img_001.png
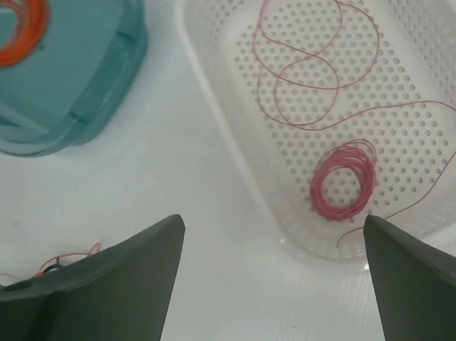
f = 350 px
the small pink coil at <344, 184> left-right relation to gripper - Right.
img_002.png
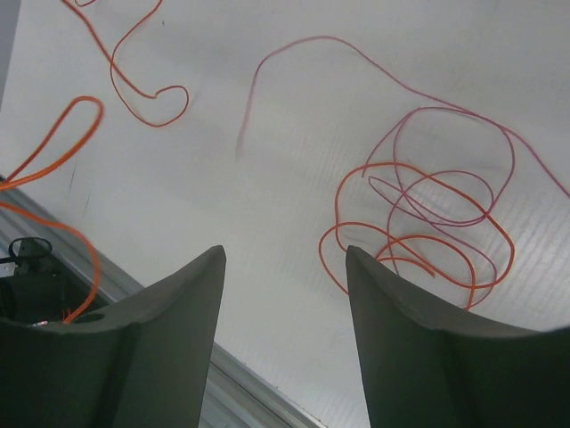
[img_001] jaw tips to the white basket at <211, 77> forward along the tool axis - 22.5 centimetres.
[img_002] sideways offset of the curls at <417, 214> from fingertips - 9.7 centimetres right.
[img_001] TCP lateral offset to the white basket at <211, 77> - 6.3 centimetres left.
